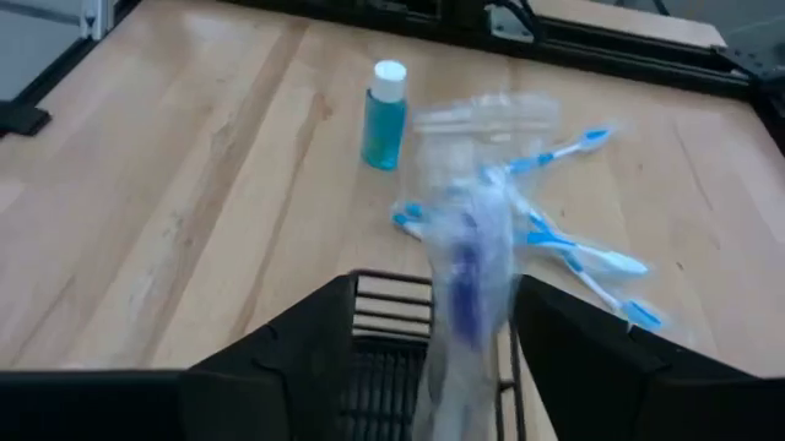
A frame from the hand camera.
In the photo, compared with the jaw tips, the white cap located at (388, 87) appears higher.
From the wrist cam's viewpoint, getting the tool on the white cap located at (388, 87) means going up.
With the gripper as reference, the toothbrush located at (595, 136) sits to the right.
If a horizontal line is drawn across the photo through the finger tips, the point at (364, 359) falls below it.
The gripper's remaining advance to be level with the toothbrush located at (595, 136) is 28.3 centimetres.
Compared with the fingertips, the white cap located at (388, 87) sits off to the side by 1.6 centimetres to the left.
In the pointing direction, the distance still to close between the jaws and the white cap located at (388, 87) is 19.2 centimetres.
